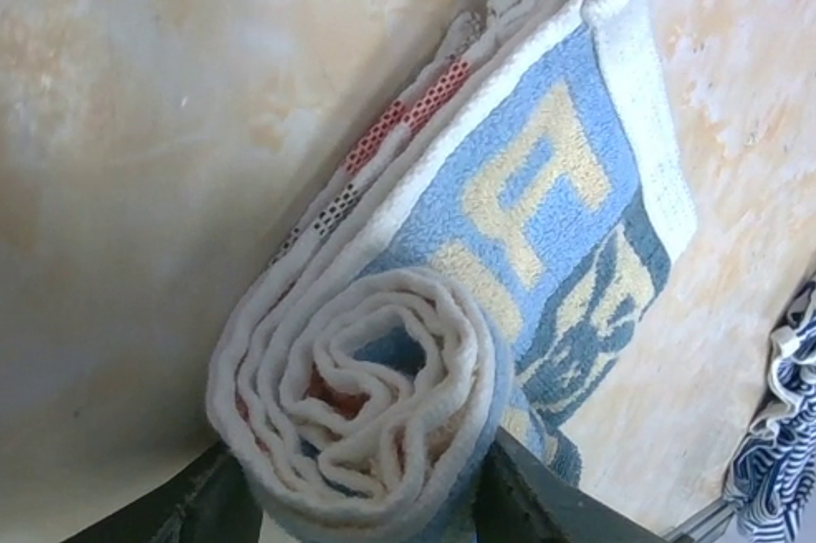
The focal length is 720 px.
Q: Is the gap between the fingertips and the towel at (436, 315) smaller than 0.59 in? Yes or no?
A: No.
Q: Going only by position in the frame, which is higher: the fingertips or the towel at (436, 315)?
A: The towel at (436, 315).
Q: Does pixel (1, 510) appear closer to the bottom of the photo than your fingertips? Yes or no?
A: Yes.
